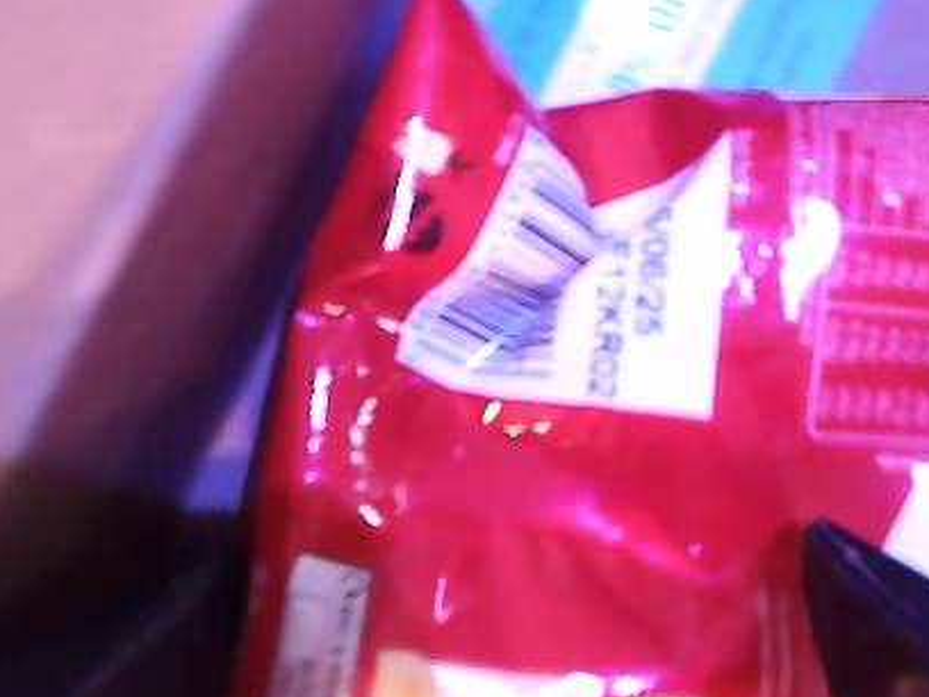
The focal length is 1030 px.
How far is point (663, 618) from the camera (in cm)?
12.9
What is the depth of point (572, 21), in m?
0.16
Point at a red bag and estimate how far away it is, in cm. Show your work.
Location: (595, 356)
Edge pixels: (281, 382), (889, 523)
Size in pixels = √((889 - 281)² + (523 - 382)²) = 624 px
Real size ≈ 8.1 cm
Depth = focal length × real size / size in pixels = 1030 × 8.1 / 624 = 13.4 cm
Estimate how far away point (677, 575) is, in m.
0.13
